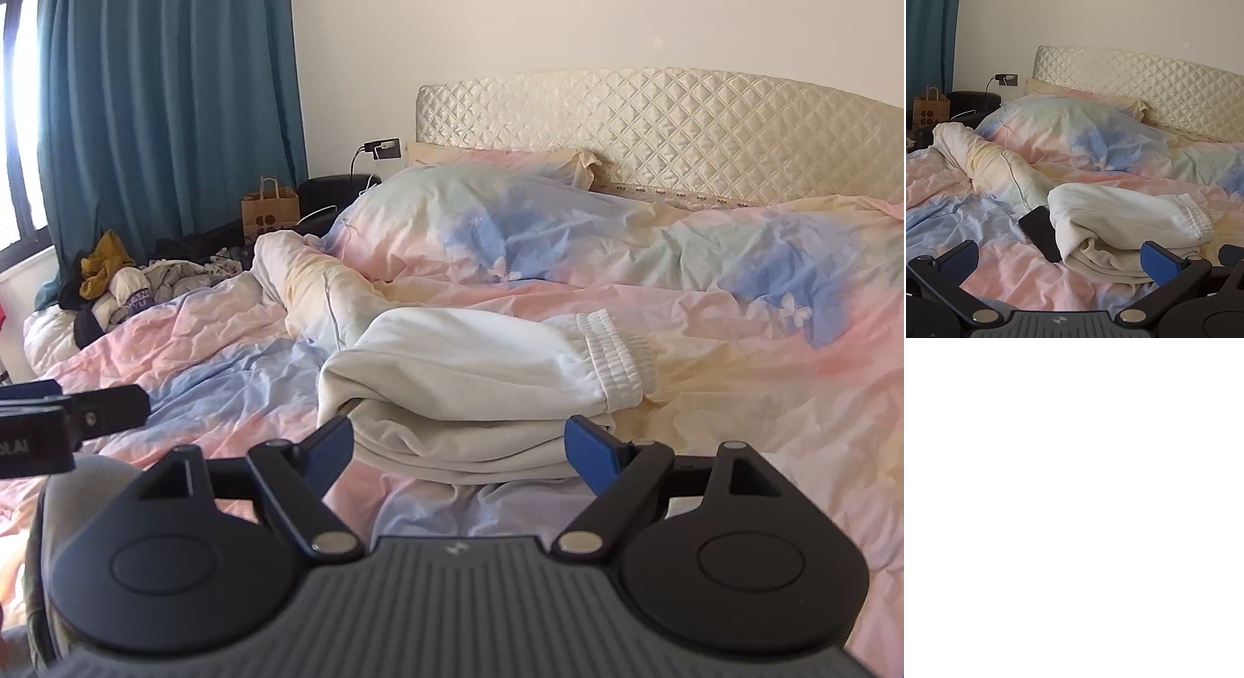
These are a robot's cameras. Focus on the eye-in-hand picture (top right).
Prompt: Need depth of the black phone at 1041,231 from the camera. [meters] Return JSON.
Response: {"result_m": 0.534}

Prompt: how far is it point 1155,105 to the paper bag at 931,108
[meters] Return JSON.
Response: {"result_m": 1.466}

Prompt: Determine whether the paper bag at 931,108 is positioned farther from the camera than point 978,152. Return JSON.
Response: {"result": true}

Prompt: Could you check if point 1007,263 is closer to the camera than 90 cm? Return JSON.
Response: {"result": true}

